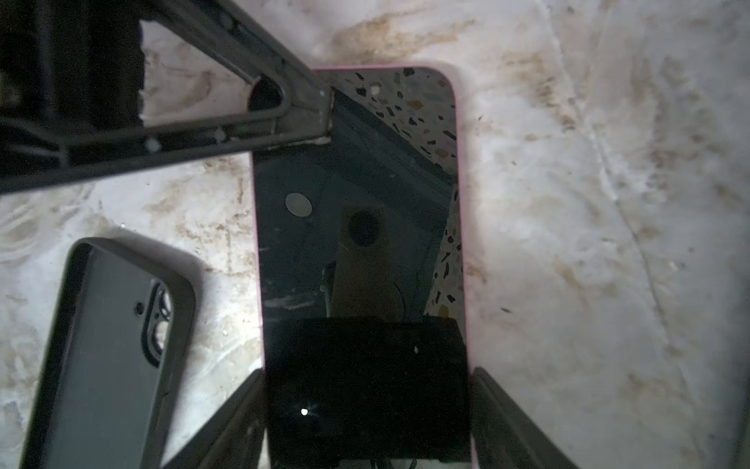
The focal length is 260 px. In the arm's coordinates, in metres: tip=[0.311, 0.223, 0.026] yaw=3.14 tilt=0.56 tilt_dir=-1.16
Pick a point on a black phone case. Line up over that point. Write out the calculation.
Black phone case: at (108, 386)
Where the gripper would land: (374, 368)
Gap right in the image ≈ -0.138 m
Gap up in the image ≈ -0.020 m
Image right, in the arm's axes = (cos(yaw), sin(yaw)) = (cos(3.14), sin(3.14)) = (-1.000, 0.002)
Image up, in the arm's axes = (-sin(yaw), cos(yaw)) = (-0.002, -1.000)
Move = gap right · image right + gap up · image up = -0.138 · (-1.000, 0.002) + (-0.020) · (-0.002, -1.000) = (0.138, 0.020) m
Goal = tip + move = (0.311, 0.223) + (0.138, 0.020) = (0.449, 0.243) m
Length of the move = √(0.138² + 0.020²) = 0.139 m
Lined up to begin with (within 0.02 m)? 0.139 ≥ 0.02, so no
